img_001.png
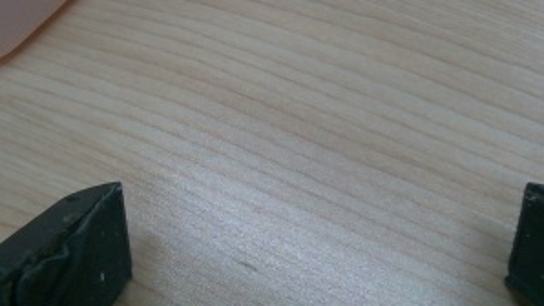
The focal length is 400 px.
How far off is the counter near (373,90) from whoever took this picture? 12.2 cm
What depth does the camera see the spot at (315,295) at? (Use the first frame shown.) 9.5 cm
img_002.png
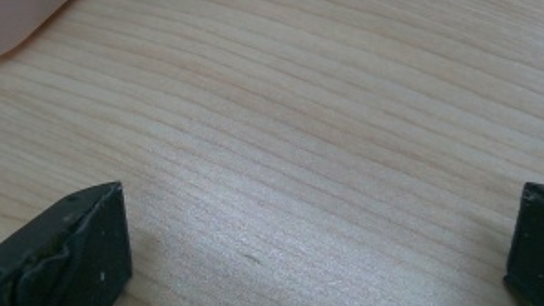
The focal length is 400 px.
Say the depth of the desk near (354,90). 12.3 cm
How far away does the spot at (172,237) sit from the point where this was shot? 10.3 cm
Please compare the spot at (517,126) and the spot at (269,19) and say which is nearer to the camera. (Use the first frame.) the spot at (517,126)
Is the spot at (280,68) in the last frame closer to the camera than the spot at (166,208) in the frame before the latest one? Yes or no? no
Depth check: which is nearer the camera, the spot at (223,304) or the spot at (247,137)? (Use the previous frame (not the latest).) the spot at (223,304)
